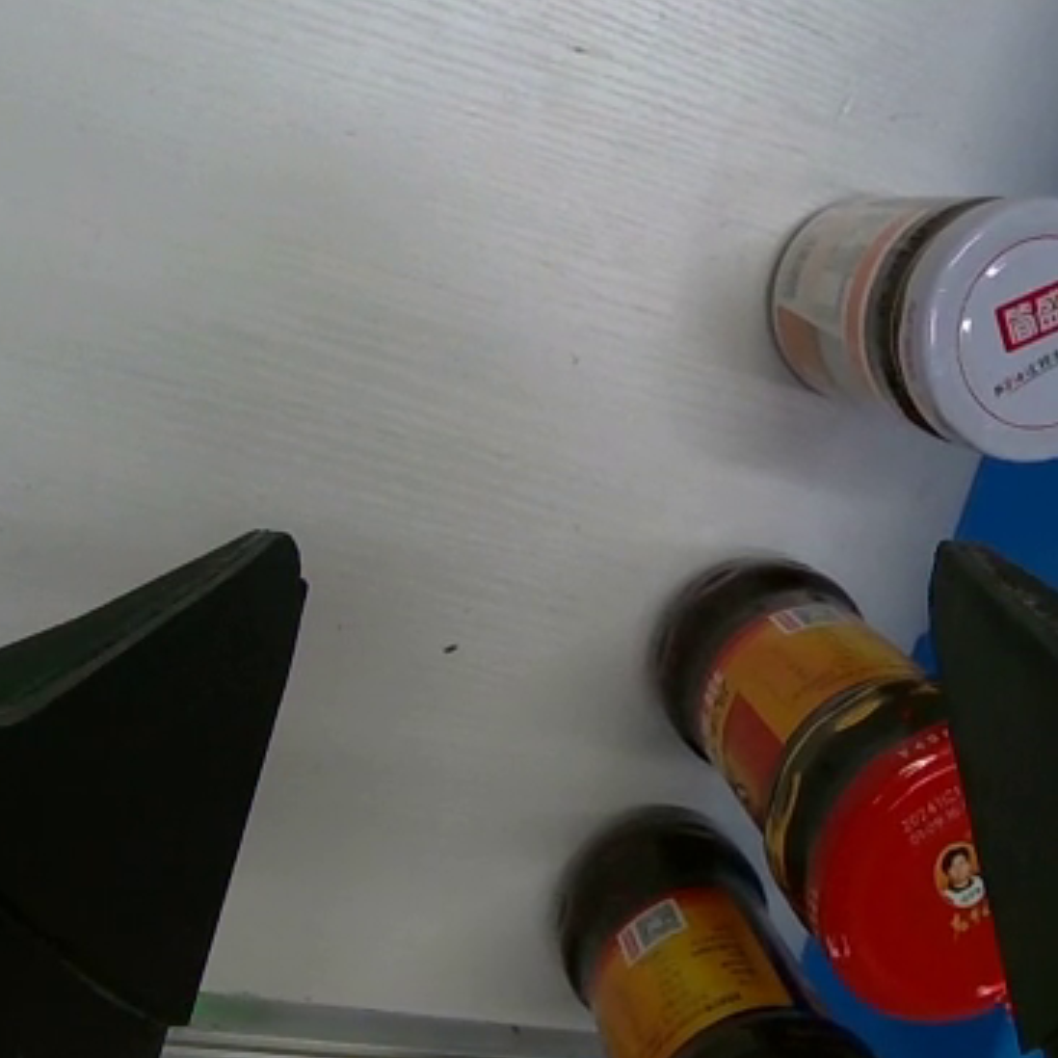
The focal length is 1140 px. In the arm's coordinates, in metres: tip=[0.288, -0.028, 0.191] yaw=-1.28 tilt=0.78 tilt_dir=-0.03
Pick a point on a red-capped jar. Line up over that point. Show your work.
Red-capped jar: at (781, 686)
Spot straight below the gripper: (445, 401)
Offset right in the image ≈ 0.071 m
Offset up in the image ≈ -0.063 m
Image right, in the arm's axes = (cos(yaw), sin(yaw)) = (cos(-1.28), sin(-1.28)) = (0.287, -0.958)
Image up, in the arm's axes = (-sin(yaw), cos(yaw)) = (0.958, 0.287)
Move = offset right × image right + offset up × image up = 0.071 × (0.287, -0.958) + (-0.063) × (0.958, 0.287) = (-0.040, -0.086) m
Target = tip + move = (0.288, -0.028) + (-0.040, -0.086) = (0.248, -0.114) m
Distance to move = √((-0.040)² + (-0.086)²) = 0.095 m
Lined up to begin with (within 0.02 m)? 0.095 ≥ 0.02, so no
